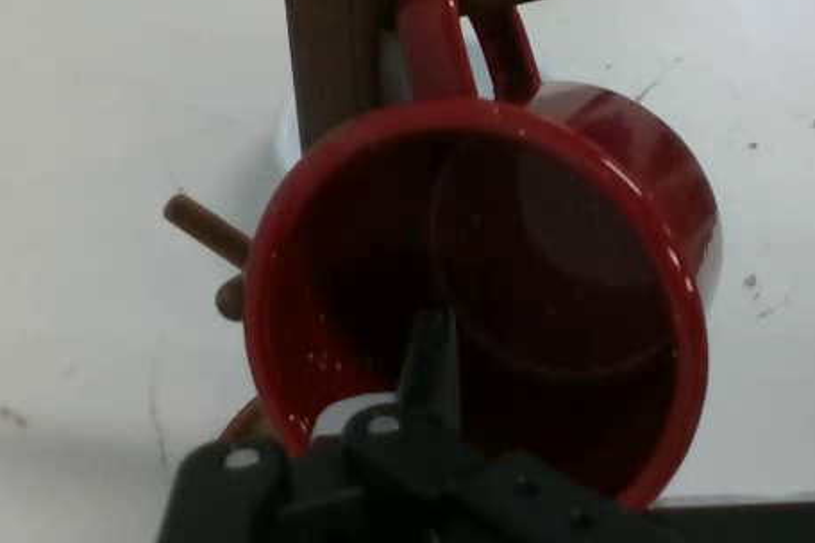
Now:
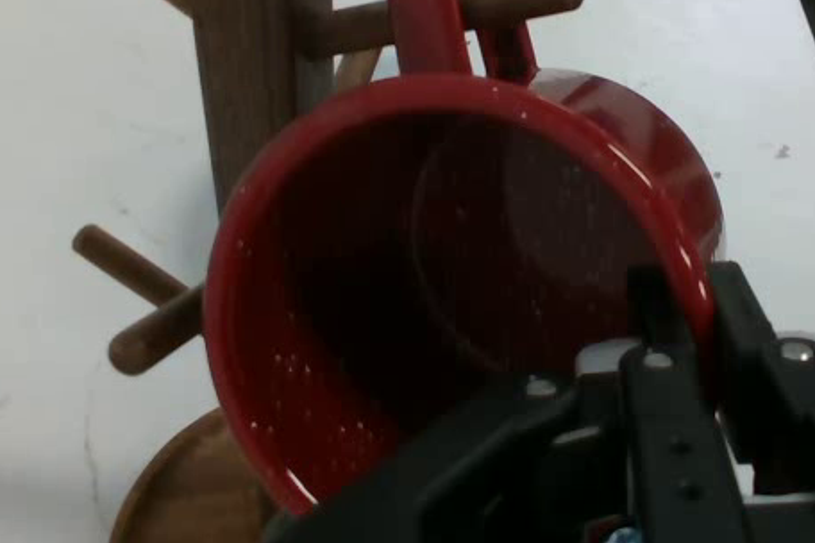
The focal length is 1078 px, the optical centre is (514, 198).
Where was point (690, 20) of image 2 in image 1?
out of view
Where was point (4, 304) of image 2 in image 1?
[79, 280]
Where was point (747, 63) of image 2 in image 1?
[785, 36]
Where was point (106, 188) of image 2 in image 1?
[170, 169]
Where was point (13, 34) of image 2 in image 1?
[75, 25]
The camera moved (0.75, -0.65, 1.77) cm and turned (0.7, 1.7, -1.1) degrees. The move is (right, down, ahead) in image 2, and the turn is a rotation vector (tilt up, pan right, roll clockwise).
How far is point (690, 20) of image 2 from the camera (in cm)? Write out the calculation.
Match in image 1: out of view, so can't triangulate
Estimated depth ≈ 69.8 cm
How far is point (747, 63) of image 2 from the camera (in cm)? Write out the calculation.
Match in image 1: (785, 36)
Lens distortion: small
Corrected for the turn = (785, 36) rotated by (-0.7, -1.7, 1.1) degrees = (754, 55)
Shift in y = 55 - 63 = -8 px, too small to triangulate
Estimated depth ≈ 67.4 cm
